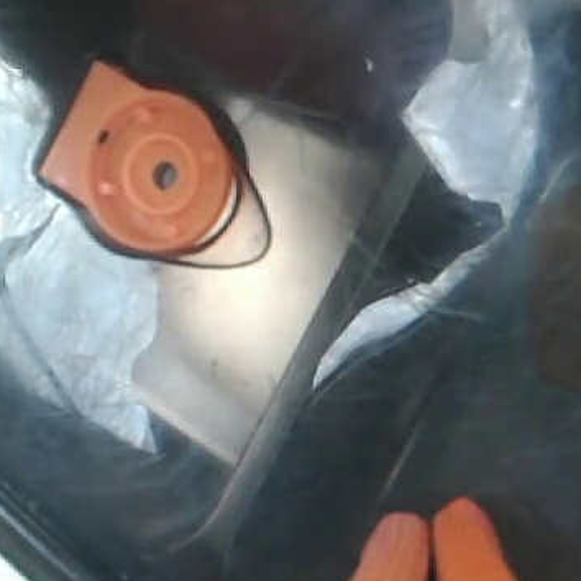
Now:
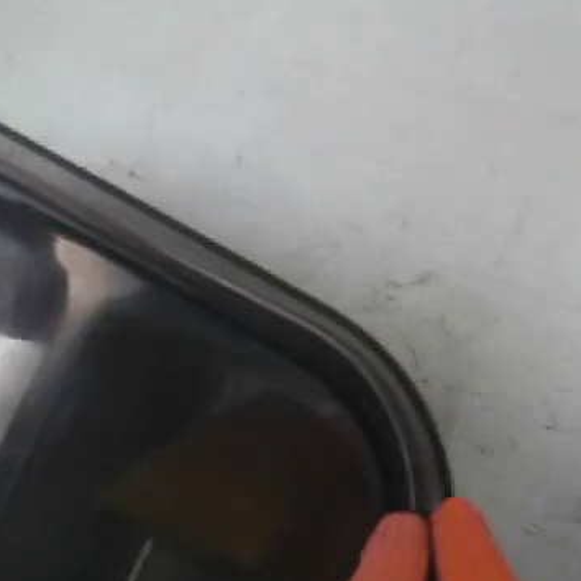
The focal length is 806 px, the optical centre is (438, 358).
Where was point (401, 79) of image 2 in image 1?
out of view
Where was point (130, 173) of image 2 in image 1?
out of view
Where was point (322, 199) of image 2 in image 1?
out of view
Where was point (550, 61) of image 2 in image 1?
out of view
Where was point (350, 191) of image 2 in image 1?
out of view
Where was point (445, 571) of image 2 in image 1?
on the gripper
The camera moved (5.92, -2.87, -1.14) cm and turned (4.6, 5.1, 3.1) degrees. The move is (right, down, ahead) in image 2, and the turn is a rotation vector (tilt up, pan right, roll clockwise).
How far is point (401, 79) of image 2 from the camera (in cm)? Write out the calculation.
In image 1: out of view, so can't triangulate
Depth by eye ≈ 20.3 cm
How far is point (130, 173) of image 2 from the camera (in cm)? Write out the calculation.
In image 1: out of view, so can't triangulate
Depth by eye ≈ 21.7 cm
